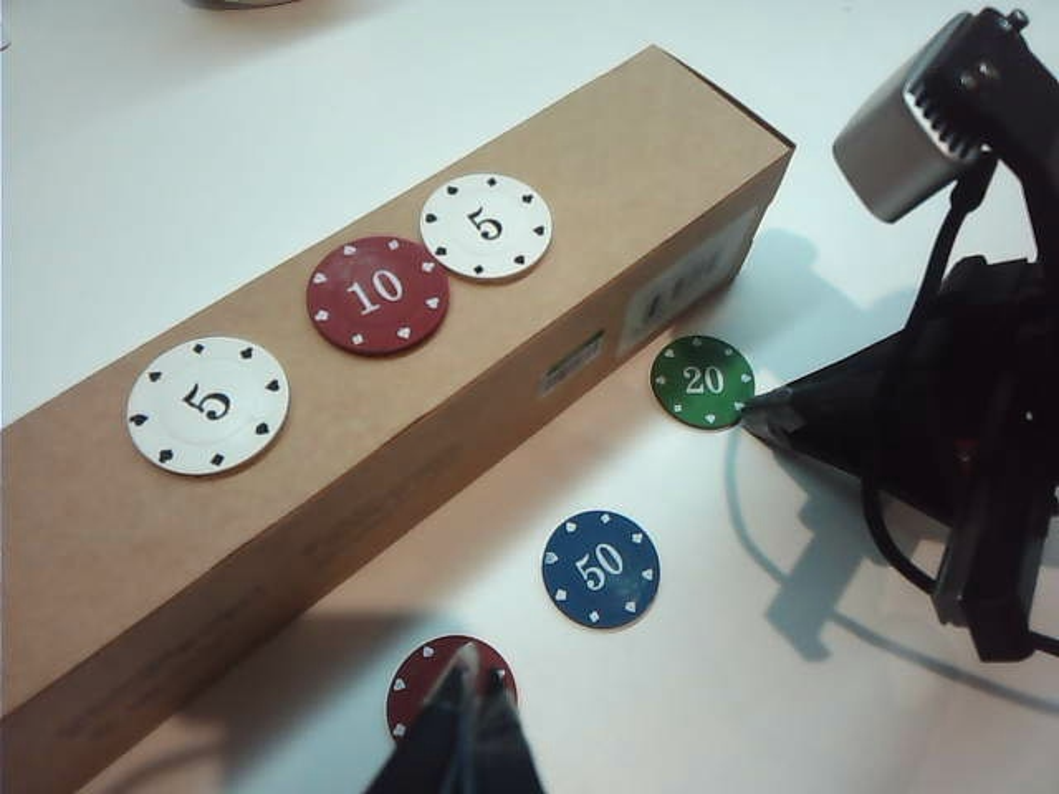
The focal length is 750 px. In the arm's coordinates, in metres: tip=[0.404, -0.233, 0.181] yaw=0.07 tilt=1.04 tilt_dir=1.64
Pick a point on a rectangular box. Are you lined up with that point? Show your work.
Rectangular box: at (149, 574)
Spot straight below the gripper: (503, 783)
Offset right in the picture ~ -0.080 m
Offset up in the picture ~ 0.036 m
Picture right, in the arm's axes = (cos(yaw), sin(yaw)) = (cos(0.07), sin(0.07)) = (0.998, 0.070)
Picture up, in the arm's axes = (-sin(yaw), cos(yaw)) = (-0.070, 0.998)
Move = offset right * picture right + offset up * picture up = -0.080 * (0.998, 0.070) + 0.036 * (-0.070, 0.998) = (-0.082, 0.030) m
New position = tip + move = (0.404, -0.233) + (-0.082, 0.030) = (0.322, -0.203) m
Length of the move = sqrt((-0.082)**2 + 0.030**2) = 0.087 m
Lined up (within 0.02 m)? 0.087 >= 0.02, so no
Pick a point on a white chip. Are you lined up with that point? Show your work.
White chip: at (207, 404)
Spot straight below the gripper: (503, 783)
Offset right in the picture ~ -0.075 m
Offset up in the picture ~ 0.077 m
Picture right, in the arm's axes = (cos(yaw), sin(yaw)) = (cos(0.07), sin(0.07)) = (0.998, 0.070)
Picture up, in the arm's axes = (-sin(yaw), cos(yaw)) = (-0.070, 0.998)
Move = offset right * picture right + offset up * picture up = -0.075 * (0.998, 0.070) + 0.077 * (-0.070, 0.998) = (-0.080, 0.072) m
New position = tip + move = (0.404, -0.233) + (-0.080, 0.072) = (0.324, -0.161) m
Length of the move = sqrt((-0.080)**2 + 0.072**2) = 0.108 m
Lined up (within 0.02 m)? 0.108 >= 0.02, so no
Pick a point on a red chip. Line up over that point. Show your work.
Red chip: at (376, 293)
Spot straight below the gripper: (503, 783)
Offset right in the picture ~ -0.038 m
Offset up in the picture ~ 0.113 m
Picture right, in the arm's axes = (cos(yaw), sin(yaw)) = (cos(0.07), sin(0.07)) = (0.998, 0.070)
Picture up, in the arm's axes = (-sin(yaw), cos(yaw)) = (-0.070, 0.998)
Move = offset right * picture right + offset up * picture up = -0.038 * (0.998, 0.070) + 0.113 * (-0.070, 0.998) = (-0.046, 0.110) m
New position = tip + move = (0.404, -0.233) + (-0.046, 0.110) = (0.358, -0.123) m
Length of the move = sqrt((-0.046)**2 + 0.110**2) = 0.119 m
Lined up before moving (within 0.02 m)? 0.119 >= 0.02, so no
